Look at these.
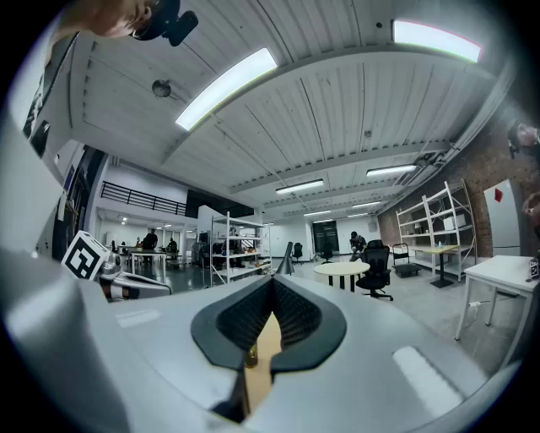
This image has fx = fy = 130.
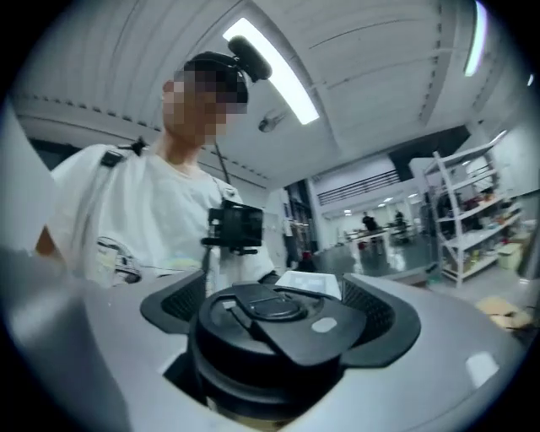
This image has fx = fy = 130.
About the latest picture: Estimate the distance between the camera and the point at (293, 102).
The point at (293, 102) sits about 95 cm away.
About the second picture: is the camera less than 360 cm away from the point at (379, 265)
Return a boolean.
true
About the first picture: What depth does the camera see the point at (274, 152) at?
Approximately 217 cm.
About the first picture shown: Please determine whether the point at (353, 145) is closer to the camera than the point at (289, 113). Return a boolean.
false
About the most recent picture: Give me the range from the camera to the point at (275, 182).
The camera is 307 cm from the point at (275, 182).
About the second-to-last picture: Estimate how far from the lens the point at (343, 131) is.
I'd say 164 cm.
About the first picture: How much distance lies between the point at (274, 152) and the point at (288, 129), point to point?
approx 55 cm
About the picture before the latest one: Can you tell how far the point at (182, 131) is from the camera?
Somewhere near 144 cm.
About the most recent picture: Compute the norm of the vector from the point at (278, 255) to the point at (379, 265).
Looks like 232 cm.
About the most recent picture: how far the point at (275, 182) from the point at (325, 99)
Around 215 cm.
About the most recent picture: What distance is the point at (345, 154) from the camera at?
Around 213 cm.
